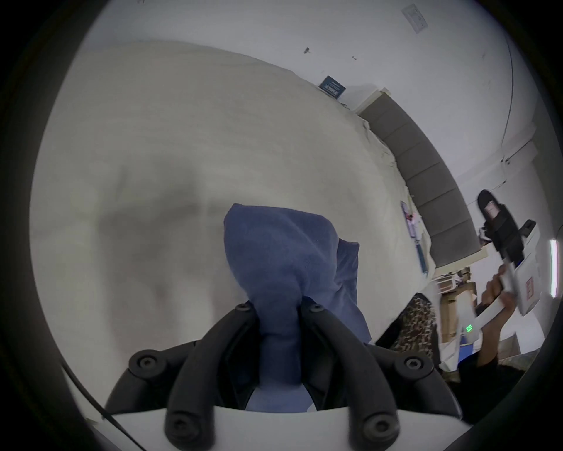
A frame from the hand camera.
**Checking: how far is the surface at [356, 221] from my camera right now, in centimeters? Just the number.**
34.2

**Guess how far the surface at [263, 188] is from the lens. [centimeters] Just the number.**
23.2

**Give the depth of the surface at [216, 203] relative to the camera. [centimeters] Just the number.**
18.5

